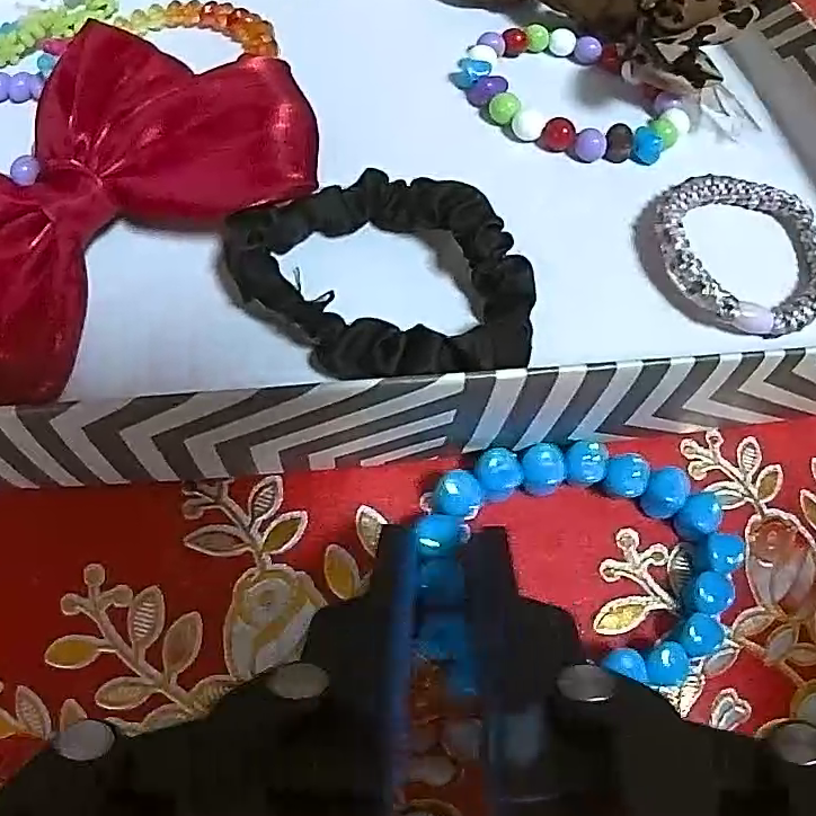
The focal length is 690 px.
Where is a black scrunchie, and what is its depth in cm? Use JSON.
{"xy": [367, 348], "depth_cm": 13.8}
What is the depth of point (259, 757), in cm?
6.7
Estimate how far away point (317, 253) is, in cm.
16.0
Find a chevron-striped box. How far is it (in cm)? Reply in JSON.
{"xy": [280, 419], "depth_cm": 10.7}
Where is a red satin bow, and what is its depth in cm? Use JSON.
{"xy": [136, 134], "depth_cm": 14.6}
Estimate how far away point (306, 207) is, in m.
0.154
